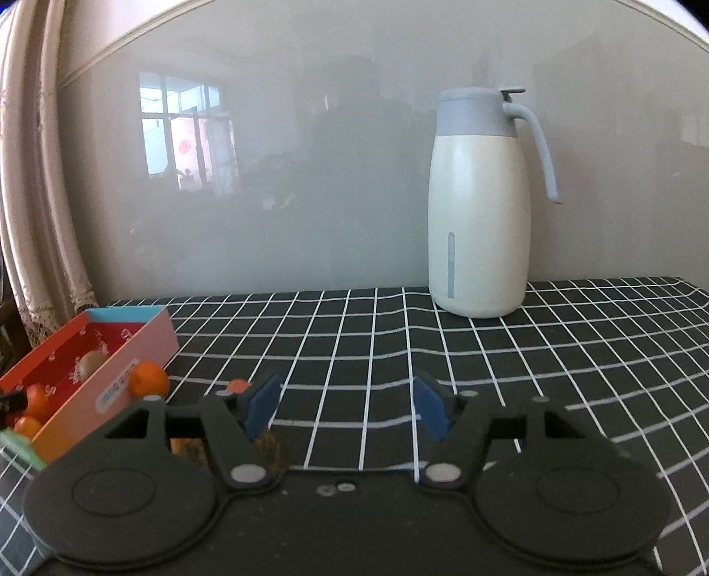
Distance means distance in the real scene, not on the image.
Query: Can you measure pixel (606, 360) to pixel (75, 186)?
Result: around 974 mm
Query: camera to pixel (75, 186) distance pls
Result: around 520 mm
Query: Camera distance of pixel (567, 269)?
Result: around 453 mm
Query: Which is closest to the camera between pixel (579, 189) and pixel (122, 356)?
Result: pixel (122, 356)
